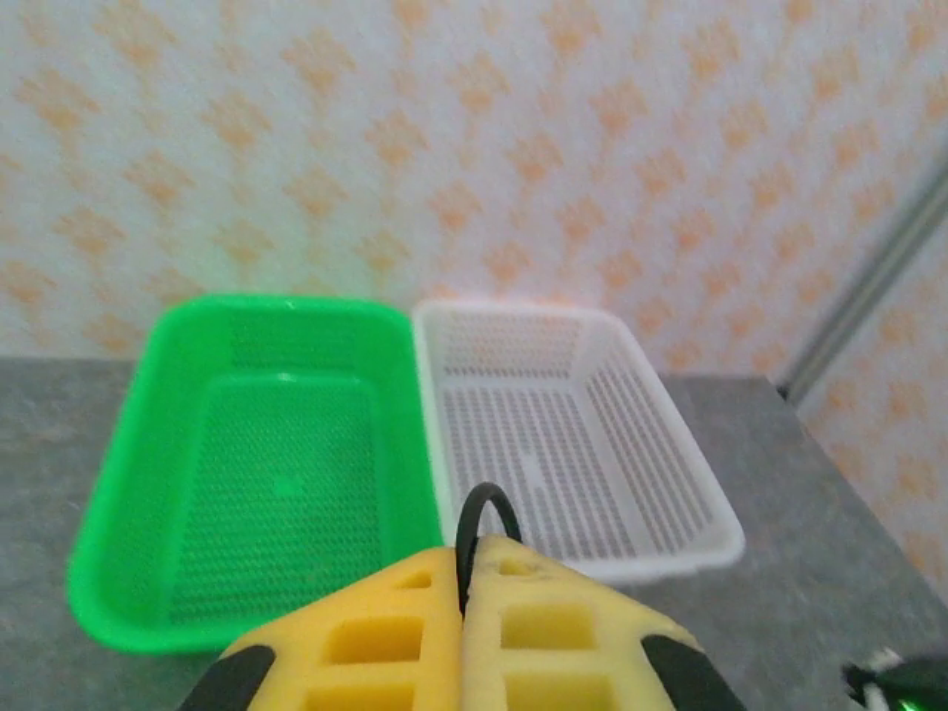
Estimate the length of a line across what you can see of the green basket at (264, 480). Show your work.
Real size ≈ 26.1 cm
Edge pixels: (95, 490), (423, 443)
Apparent size = √((423 − 95)² + (490 − 443)²) = 331 px
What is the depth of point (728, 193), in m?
0.66
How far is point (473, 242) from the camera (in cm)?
64.3
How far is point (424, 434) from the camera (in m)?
0.53
